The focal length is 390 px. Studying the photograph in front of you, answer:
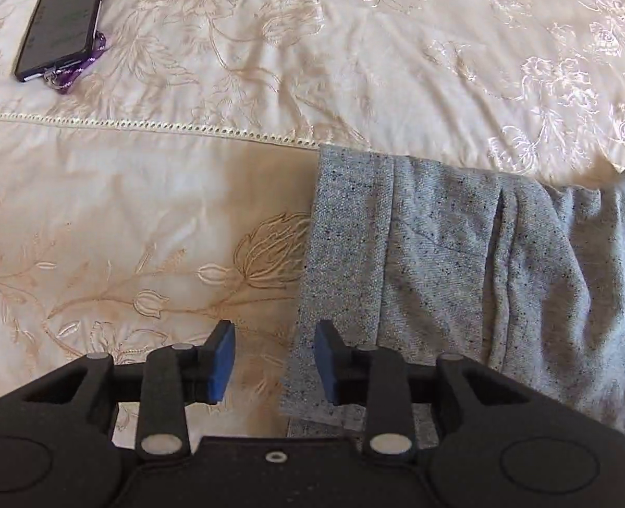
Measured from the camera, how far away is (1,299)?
188 mm

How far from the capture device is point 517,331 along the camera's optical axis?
0.646ft

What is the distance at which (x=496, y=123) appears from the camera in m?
0.25

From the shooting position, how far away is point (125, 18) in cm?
25.5

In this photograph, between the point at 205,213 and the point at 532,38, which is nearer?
the point at 205,213

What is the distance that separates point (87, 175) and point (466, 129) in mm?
258

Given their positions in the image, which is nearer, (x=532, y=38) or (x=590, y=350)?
(x=590, y=350)

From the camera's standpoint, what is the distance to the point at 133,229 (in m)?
0.21

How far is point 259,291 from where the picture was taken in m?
0.21

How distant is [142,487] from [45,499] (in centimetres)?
1.6

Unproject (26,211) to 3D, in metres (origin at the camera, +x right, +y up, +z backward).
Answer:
(-0.189, 0.027, -0.206)

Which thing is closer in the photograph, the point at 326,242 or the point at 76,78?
the point at 326,242

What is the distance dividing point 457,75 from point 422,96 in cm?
4.2

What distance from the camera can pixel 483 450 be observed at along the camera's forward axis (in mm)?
57

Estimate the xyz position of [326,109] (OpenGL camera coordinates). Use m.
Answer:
(0.010, 0.094, -0.240)

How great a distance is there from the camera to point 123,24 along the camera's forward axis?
0.833 ft

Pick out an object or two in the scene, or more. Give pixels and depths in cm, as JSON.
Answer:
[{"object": "bed", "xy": [222, 56], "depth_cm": 24.7}]
